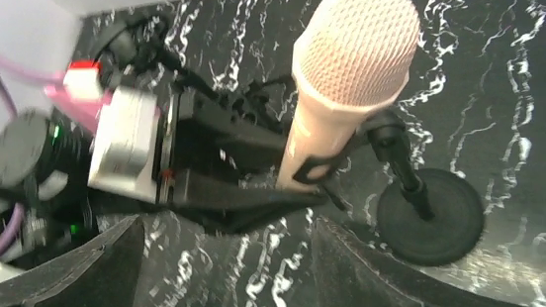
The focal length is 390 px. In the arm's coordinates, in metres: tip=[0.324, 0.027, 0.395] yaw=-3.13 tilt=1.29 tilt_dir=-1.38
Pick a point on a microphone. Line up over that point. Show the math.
Microphone: pixel (353, 52)
Spot straight below the gripper: (399, 292)
Gap right in the picture: about 0.052 m (measured parallel to the ground, though from here the point appears left of the landing spot)
Gap up in the picture: about 0.071 m
Picture right, in the arm's axes = (cos(yaw), sin(yaw)) = (cos(-3.13), sin(-3.13)) = (-1.000, -0.012)
Picture up, in the arm's axes = (-sin(yaw), cos(yaw)) = (0.012, -1.000)
Move = gap right * picture right + gap up * picture up = 0.052 * (-1.000, -0.012) + 0.071 * (0.012, -1.000) = (-0.051, -0.072) m
Goal = tip + move = (0.324, 0.027) + (-0.051, -0.072) = (0.273, -0.045) m
Distance to move = sqrt((-0.051)^2 + (-0.072)^2) = 0.088 m
Already lined up (within 0.02 m)? 0.088 >= 0.02, so no
